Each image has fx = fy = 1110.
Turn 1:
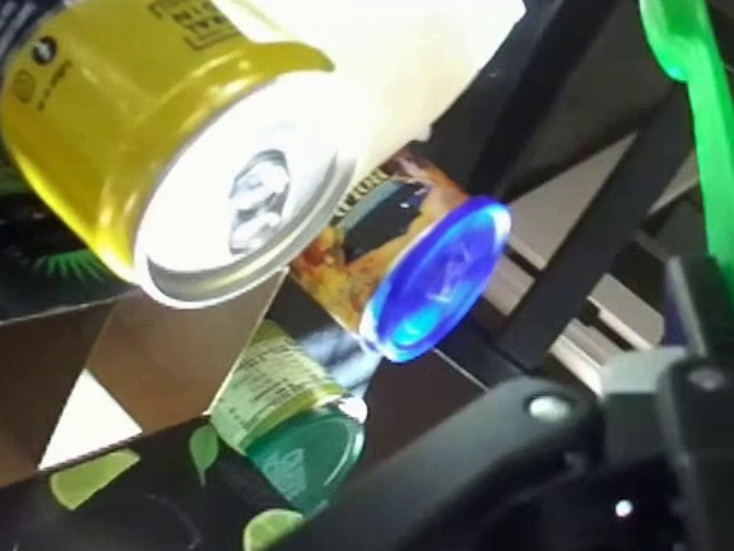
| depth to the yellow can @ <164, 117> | 0.195 m |
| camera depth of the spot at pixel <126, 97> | 0.198 m |
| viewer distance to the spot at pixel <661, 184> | 0.977 m |
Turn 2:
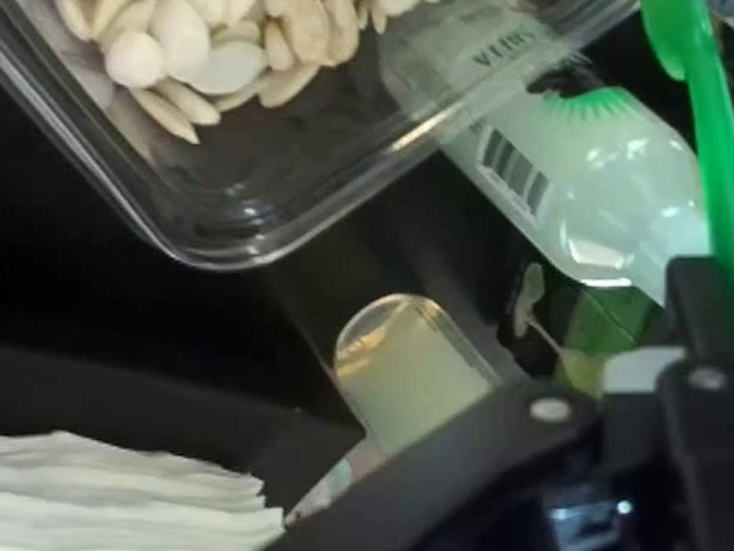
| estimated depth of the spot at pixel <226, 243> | 0.266 m |
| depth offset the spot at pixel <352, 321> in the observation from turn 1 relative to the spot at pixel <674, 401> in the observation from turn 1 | 0.362 m |
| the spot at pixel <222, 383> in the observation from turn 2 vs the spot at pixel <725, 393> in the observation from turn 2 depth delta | 0.228 m |
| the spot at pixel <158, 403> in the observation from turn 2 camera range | 0.330 m |
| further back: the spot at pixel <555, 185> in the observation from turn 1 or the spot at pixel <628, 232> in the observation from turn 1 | the spot at pixel <555, 185> in the observation from turn 1 |
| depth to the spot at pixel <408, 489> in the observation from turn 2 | 0.108 m |
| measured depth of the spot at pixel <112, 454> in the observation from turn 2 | 0.329 m |
